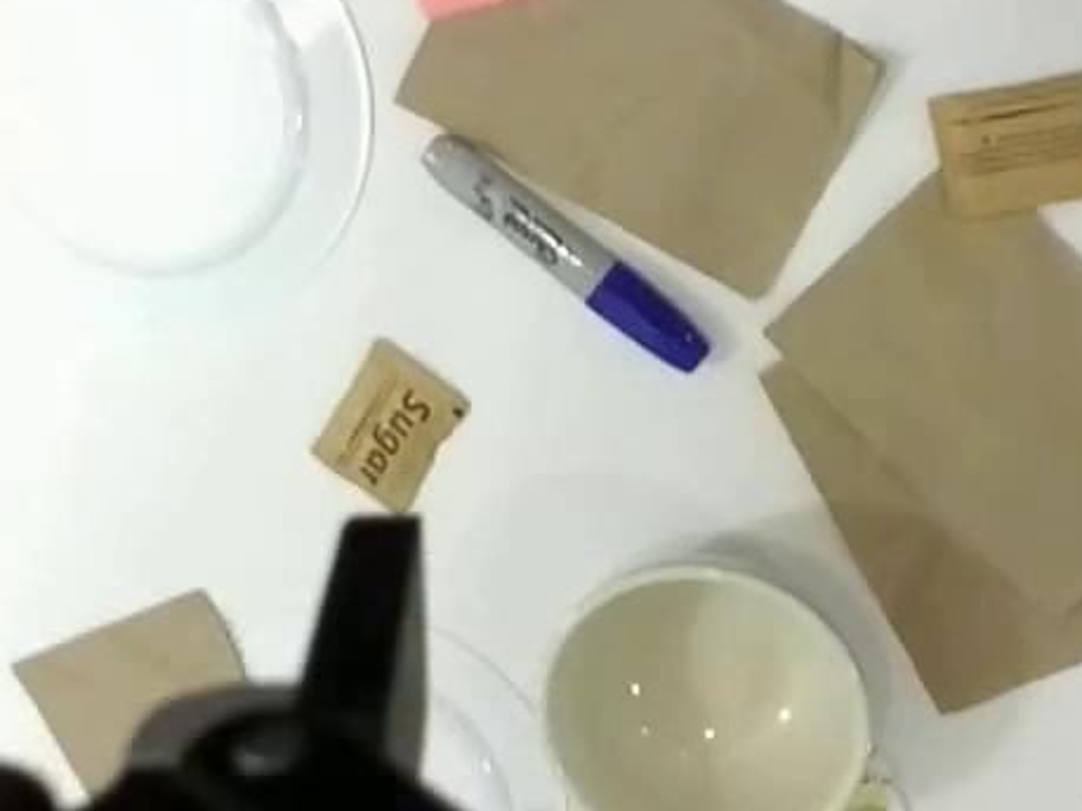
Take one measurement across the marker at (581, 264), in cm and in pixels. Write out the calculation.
Actual size ≈ 13.7 cm
Edge pixels: (431, 142), (701, 362)
Size in pixels = √((701 − 431)² + (362 − 142)²) = 348 px
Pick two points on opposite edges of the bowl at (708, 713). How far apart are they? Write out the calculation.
Actual size ≈ 13.2 cm
Edge pixels: (556, 648), (856, 781)
Size in pixels = √((856 − 556)² + (781 − 648)²) = 328 px
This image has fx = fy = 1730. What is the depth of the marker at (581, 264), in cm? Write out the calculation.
Depth = focal length × actual size / size in pixels = 1730 × 13.7 / 348 = 68.1 cm
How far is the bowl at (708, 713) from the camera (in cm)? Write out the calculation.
Depth = focal length × actual size / size in pixels = 1730 × 13.2 / 328 = 69.6 cm
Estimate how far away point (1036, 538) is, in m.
0.689
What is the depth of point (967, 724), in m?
0.729
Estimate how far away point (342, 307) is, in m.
0.712
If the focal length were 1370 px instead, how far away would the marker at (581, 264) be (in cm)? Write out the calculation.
Depth = focal length × actual size / size in pixels = 1370 × 13.7 / 348 = 53.9 cm
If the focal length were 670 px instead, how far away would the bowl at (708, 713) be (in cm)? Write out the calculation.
Depth = focal length × actual size / size in pixels = 670 × 13.2 / 328 = 27.0 cm
